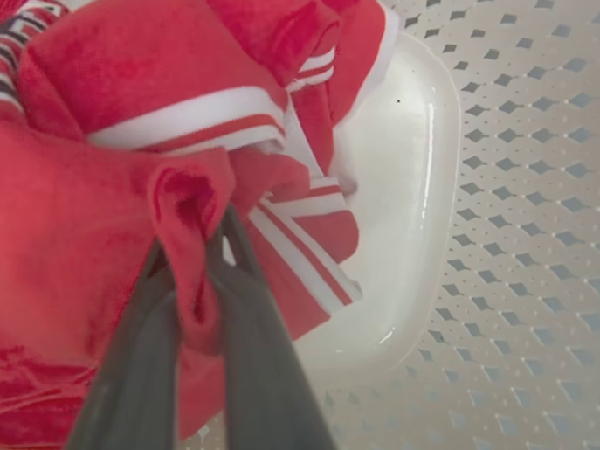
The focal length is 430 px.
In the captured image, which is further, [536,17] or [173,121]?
[536,17]

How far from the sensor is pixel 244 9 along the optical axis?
0.148m

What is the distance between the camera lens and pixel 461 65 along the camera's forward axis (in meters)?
0.207

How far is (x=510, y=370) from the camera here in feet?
0.637

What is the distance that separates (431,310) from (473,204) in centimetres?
5.8

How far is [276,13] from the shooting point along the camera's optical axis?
0.498 feet

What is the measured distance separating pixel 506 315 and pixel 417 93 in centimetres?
11.1

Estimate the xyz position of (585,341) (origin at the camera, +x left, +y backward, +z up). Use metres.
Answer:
(-0.096, -0.169, -0.039)

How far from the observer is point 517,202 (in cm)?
20.1

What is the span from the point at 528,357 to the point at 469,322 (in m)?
0.033

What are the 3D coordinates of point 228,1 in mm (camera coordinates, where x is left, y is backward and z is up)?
(25, -146, 80)

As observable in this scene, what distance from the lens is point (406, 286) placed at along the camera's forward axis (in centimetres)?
24.8

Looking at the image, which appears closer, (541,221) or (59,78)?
(59,78)

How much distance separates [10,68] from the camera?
114mm

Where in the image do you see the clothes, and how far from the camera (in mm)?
(109,84), 122 mm

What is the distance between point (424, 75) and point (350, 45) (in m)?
0.052

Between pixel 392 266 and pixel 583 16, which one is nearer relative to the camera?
pixel 583 16

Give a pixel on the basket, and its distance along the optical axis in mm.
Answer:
[573, 143], 176 mm

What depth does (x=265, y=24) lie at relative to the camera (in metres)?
0.151
